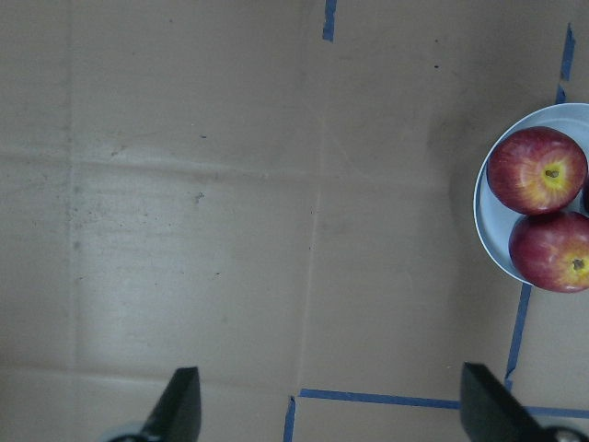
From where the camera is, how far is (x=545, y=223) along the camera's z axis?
0.396 metres

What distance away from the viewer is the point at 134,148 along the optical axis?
43.3cm

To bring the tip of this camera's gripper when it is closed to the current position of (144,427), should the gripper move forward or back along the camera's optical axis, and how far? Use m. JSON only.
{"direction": "back", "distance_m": 0.047}

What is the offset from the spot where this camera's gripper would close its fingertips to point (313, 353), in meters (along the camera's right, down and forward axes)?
(0.004, 0.090, 0.313)

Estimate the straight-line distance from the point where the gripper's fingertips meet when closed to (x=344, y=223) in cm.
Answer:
29.7

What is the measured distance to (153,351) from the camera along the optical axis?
470 millimetres

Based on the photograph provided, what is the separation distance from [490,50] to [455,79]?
0.044 meters

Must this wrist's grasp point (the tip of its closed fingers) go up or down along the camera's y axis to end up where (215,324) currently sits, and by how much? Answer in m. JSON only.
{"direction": "down", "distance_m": 0.057}

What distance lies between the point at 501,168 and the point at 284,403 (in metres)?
0.339

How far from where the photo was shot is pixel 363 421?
48.7 centimetres

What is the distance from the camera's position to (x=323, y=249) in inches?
17.84

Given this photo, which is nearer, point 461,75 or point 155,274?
point 461,75

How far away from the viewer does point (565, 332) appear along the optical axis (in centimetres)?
47.2

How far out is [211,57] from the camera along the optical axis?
0.420 meters

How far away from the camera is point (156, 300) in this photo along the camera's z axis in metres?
0.460

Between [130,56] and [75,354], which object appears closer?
[130,56]

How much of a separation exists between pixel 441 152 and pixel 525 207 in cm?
9.8

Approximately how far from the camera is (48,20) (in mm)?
412

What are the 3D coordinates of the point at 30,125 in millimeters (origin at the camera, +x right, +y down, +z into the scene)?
(-272, -94, 428)

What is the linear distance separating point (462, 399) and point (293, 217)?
12.44 inches

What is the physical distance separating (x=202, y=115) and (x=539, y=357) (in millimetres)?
454

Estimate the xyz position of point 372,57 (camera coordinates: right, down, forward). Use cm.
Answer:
(7.1, -15.9, 42.1)

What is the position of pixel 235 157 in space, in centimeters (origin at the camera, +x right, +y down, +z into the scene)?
(-6.7, -6.2, 43.7)

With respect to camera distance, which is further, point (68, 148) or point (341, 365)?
point (341, 365)

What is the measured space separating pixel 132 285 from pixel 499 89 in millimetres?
432
